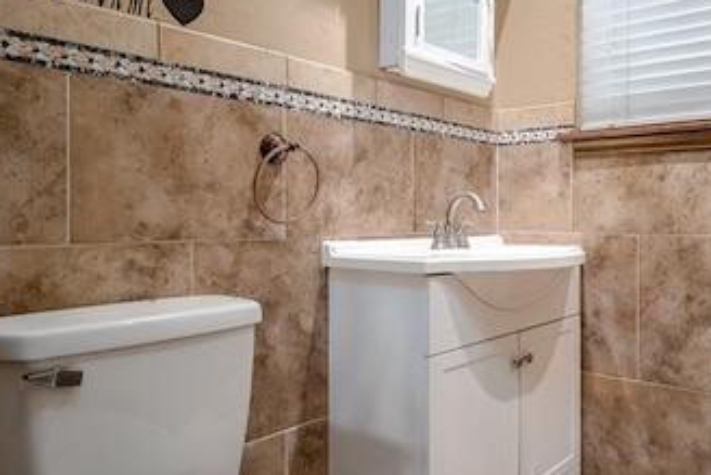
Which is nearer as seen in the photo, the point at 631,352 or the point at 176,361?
the point at 176,361

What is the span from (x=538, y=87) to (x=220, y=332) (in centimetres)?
145

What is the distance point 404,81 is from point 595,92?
66 centimetres

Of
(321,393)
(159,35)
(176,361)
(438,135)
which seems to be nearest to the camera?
(176,361)

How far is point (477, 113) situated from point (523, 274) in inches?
29.9

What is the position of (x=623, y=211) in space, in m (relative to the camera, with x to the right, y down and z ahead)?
(0.85, -0.08, 1.91)

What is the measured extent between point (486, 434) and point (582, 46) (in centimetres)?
132

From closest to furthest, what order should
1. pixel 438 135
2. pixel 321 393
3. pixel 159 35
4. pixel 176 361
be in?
pixel 176 361
pixel 159 35
pixel 321 393
pixel 438 135

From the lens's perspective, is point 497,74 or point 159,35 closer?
point 159,35

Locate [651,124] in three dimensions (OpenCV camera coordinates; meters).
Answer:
(0.92, -0.35, 1.86)

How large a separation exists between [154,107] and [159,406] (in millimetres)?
603

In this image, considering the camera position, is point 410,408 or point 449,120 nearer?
point 410,408

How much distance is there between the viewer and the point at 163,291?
4.55ft

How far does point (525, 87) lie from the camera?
2183mm

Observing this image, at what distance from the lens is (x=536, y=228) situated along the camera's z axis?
213 cm

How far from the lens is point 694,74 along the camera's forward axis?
181 cm

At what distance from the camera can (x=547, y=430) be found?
179cm

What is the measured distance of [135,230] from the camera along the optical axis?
1357 millimetres

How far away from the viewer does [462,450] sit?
148 cm

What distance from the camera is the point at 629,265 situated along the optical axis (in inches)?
74.5

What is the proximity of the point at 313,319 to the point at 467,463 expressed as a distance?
0.52 metres

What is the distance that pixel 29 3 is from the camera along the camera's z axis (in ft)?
4.08

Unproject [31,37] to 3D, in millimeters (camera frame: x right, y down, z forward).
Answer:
(-550, -345, 1241)
